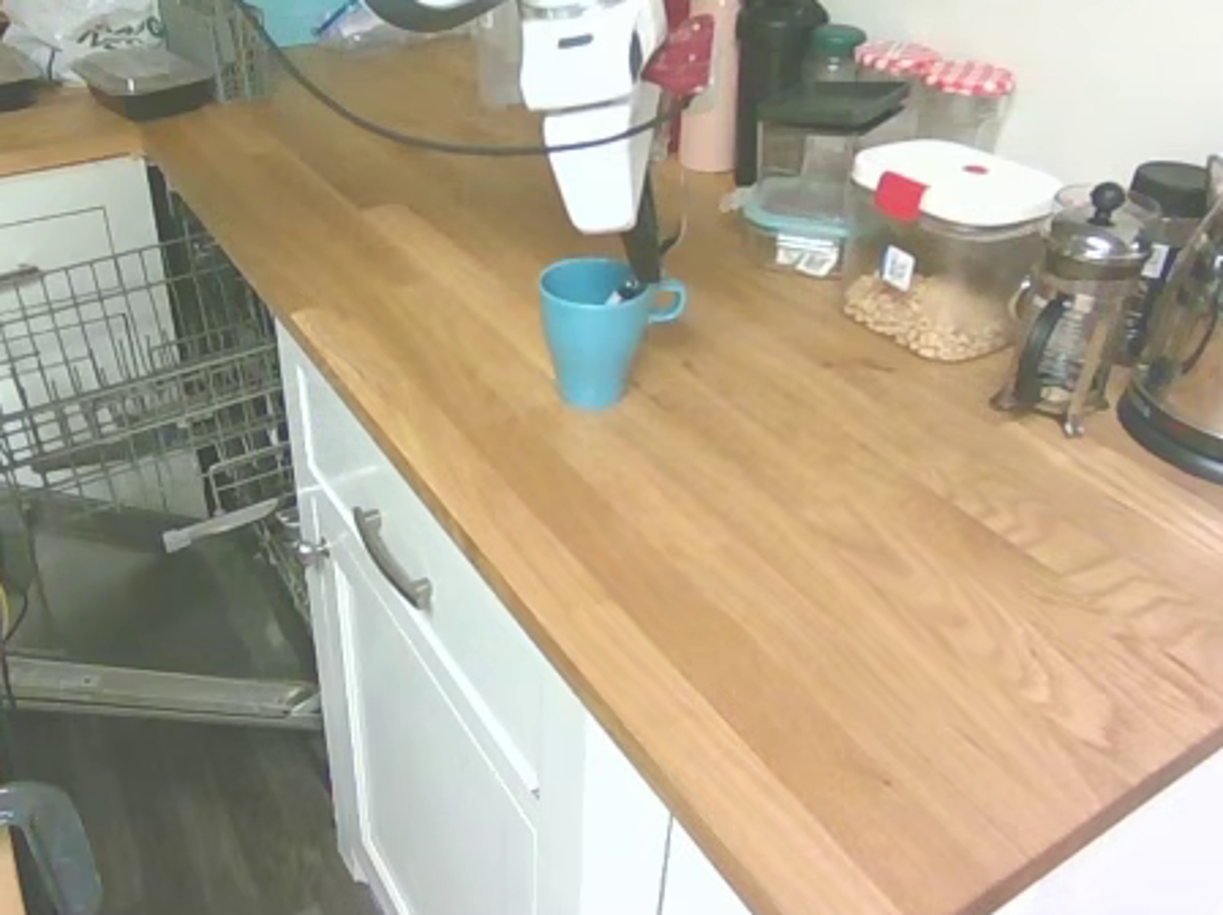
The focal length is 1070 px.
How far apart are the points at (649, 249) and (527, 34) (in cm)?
18.3
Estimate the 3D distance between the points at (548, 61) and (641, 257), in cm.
18.6
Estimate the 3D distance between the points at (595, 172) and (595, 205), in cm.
2.1
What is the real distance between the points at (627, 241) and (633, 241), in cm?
0.4
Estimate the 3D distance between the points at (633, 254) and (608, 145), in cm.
15.4
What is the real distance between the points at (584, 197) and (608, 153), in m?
0.031
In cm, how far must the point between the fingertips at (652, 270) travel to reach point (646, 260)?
2.1
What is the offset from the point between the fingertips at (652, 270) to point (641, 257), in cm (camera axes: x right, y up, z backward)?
-1.1, 0.8, 2.0
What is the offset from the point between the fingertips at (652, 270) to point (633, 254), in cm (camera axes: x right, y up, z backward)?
-1.6, 1.0, 2.1
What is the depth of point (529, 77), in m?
0.616
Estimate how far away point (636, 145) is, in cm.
66.9
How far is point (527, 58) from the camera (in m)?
0.625
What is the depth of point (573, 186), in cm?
62.8
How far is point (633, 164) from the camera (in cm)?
65.7
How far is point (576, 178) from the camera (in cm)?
62.4
